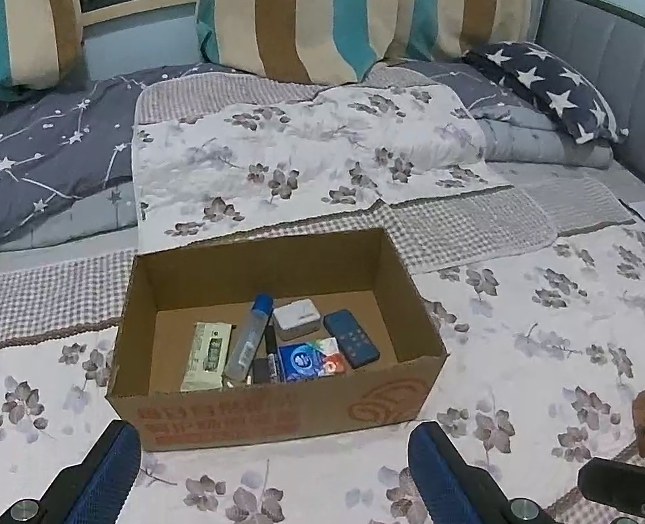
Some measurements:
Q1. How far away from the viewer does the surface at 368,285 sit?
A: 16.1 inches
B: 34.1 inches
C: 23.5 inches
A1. C: 23.5 inches

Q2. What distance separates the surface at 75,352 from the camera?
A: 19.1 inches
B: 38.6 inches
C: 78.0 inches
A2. A: 19.1 inches

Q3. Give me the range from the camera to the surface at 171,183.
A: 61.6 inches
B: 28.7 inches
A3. B: 28.7 inches

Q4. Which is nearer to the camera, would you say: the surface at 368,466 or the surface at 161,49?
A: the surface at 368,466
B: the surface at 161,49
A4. A: the surface at 368,466

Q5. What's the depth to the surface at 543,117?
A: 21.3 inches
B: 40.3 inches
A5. B: 40.3 inches

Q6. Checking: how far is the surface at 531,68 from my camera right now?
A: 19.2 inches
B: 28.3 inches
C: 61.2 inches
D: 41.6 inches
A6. D: 41.6 inches

